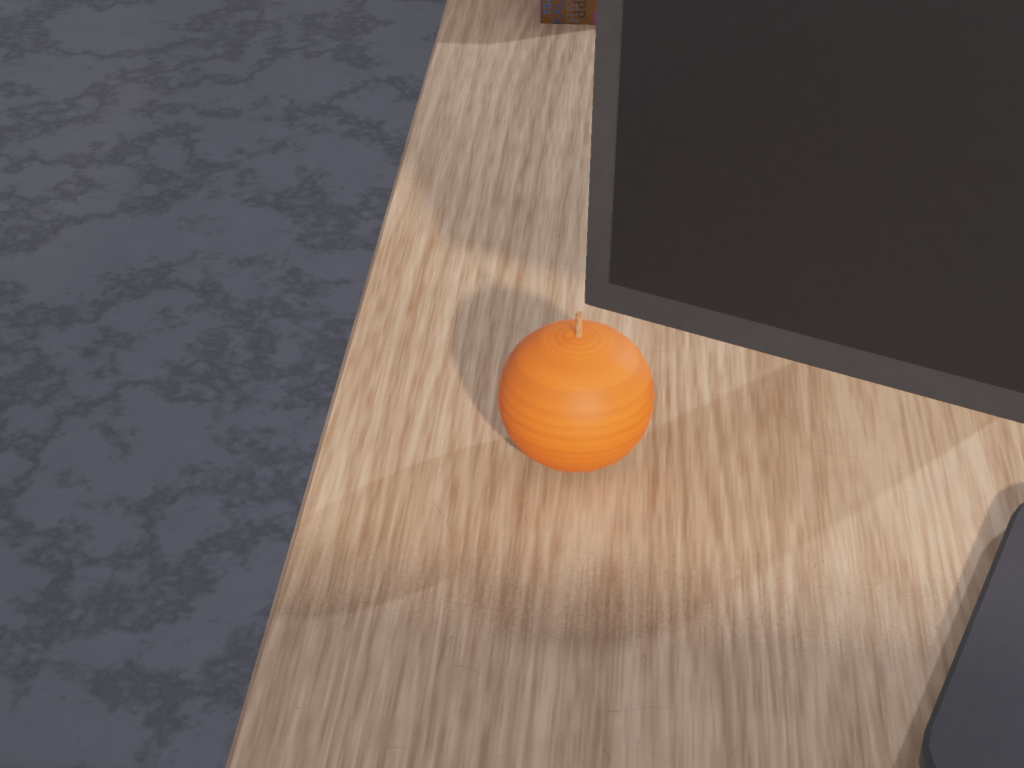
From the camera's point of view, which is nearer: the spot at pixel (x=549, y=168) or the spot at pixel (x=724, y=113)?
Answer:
spot at pixel (x=724, y=113)
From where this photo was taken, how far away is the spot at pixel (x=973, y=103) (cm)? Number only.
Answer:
48.5
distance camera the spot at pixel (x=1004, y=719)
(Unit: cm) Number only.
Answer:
54.5
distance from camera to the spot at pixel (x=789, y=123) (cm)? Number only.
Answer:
51.4
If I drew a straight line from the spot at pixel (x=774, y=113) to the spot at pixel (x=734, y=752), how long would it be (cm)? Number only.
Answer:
20.1
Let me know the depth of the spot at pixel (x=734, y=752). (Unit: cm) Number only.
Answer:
54.5
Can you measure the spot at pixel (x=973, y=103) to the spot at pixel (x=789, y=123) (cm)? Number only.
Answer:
5.6
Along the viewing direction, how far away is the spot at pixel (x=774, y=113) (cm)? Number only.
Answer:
51.5
